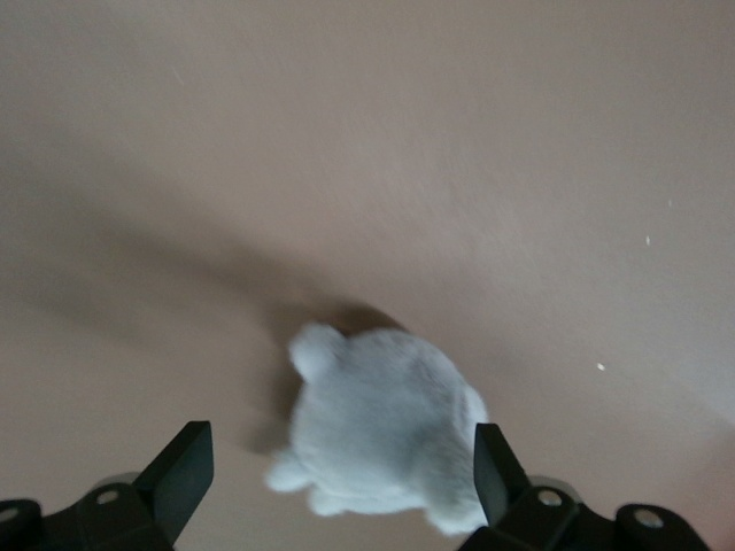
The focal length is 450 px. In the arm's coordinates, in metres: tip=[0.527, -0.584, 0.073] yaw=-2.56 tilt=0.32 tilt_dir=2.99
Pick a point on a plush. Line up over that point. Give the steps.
Plush: pixel (386, 432)
Going straight down, the gripper lands at: (328, 399)
Error right in the image ≈ 0.023 m
Error up in the image ≈ -0.013 m
Image right, in the arm's axes = (cos(yaw), sin(yaw)) = (cos(-2.56), sin(-2.56)) = (-0.836, -0.549)
Image up, in the arm's axes = (-sin(yaw), cos(yaw)) = (0.549, -0.836)
Move = error right * image right + error up * image up = 0.023 * (-0.836, -0.549) + (-0.013) * (0.549, -0.836) = (-0.026, -0.002) m
New position = tip + move = (0.527, -0.584) + (-0.026, -0.002) = (0.501, -0.586) m
Length of the move = sqrt((-0.026)^2 + (-0.002)^2) = 0.026 m
Lined up already (within 0.02 m)? 0.026 >= 0.02, so no
